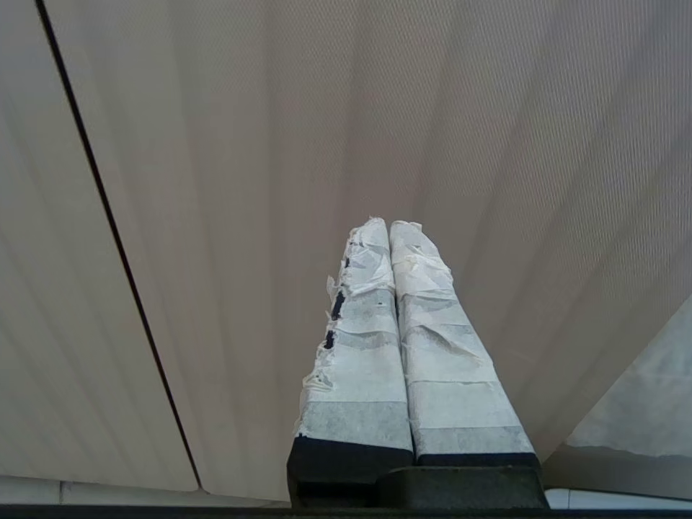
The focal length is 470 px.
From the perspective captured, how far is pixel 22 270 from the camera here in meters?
0.325

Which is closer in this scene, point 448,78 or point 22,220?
point 448,78

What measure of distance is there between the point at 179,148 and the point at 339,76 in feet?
0.315

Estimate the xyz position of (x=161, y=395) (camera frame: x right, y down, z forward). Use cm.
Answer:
(-17.5, 12.9, 43.8)

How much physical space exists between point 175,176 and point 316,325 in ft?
0.492

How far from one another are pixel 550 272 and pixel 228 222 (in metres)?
0.208

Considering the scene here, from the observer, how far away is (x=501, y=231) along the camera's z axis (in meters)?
0.277

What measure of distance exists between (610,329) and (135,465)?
551mm

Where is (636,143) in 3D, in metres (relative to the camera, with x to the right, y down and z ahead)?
(0.148, -0.059, 0.233)

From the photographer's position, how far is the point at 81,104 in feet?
0.769

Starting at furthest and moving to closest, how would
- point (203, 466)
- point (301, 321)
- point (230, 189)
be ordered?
1. point (203, 466)
2. point (301, 321)
3. point (230, 189)

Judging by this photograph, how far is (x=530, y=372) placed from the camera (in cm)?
37.6

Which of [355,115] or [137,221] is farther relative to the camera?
[137,221]

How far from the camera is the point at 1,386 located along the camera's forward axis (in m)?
0.447

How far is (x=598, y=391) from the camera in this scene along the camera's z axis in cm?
39.0

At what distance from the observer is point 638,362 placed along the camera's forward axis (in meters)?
0.391

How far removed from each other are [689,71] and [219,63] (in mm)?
215

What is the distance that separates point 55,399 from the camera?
0.457m

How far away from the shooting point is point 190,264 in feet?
1.021

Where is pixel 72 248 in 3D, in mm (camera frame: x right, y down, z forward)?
(-182, -8, 306)

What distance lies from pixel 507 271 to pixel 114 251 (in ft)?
0.849

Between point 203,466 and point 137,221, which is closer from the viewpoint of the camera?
point 137,221

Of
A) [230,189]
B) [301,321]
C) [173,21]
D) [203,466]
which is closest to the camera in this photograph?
[173,21]
